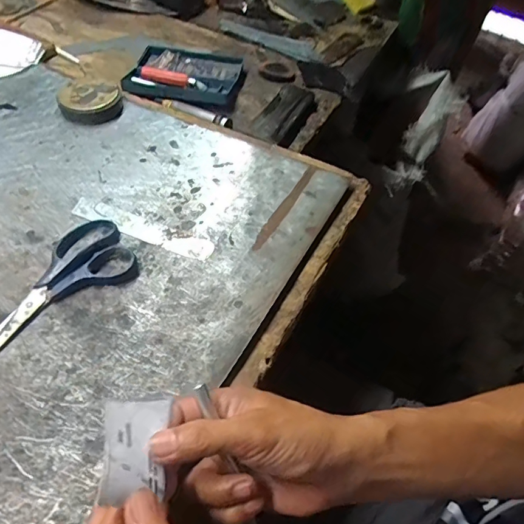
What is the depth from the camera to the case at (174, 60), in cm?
65.9
